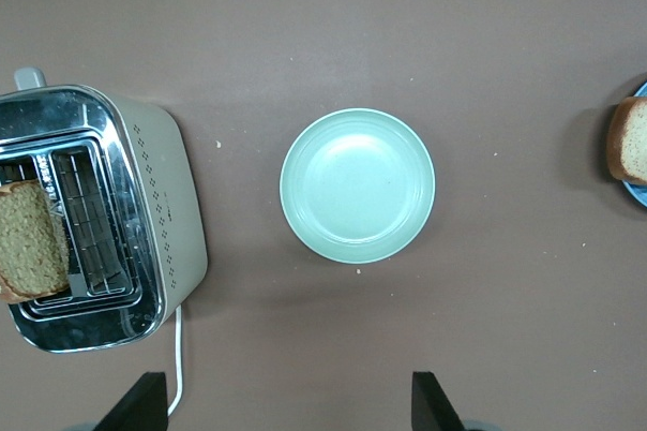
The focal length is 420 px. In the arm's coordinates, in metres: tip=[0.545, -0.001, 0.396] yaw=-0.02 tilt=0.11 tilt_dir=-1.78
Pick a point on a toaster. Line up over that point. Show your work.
Toaster: at (175, 207)
Spot straight below the gripper: (315, 212)
Error right in the image ≈ -0.152 m
Error up in the image ≈ 0.025 m
Image right, in the arm's axes = (cos(yaw), sin(yaw)) = (cos(-0.02), sin(-0.02)) = (1.000, -0.020)
Image up, in the arm's axes = (-sin(yaw), cos(yaw)) = (0.020, 1.000)
Move = error right × image right + error up × image up = -0.152 × (1.000, -0.020) + 0.025 × (0.020, 1.000) = (-0.151, 0.028) m
Goal = tip + move = (0.545, -0.001) + (-0.151, 0.028) = (0.394, 0.027) m
Length of the move = √((-0.151)² + 0.028²) = 0.154 m
Lined up to begin with (within 0.02 m)? 0.154 ≥ 0.02, so no
